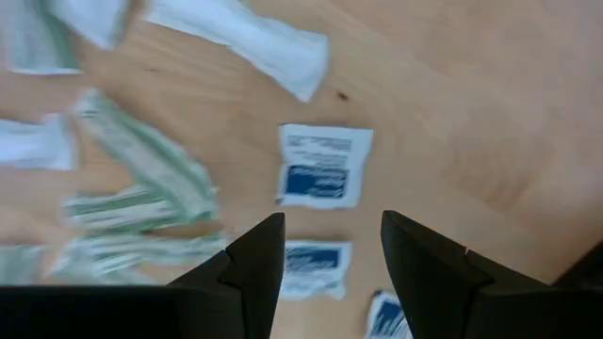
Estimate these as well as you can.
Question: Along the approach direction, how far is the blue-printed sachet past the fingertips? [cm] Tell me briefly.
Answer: The blue-printed sachet: 6.8 cm.

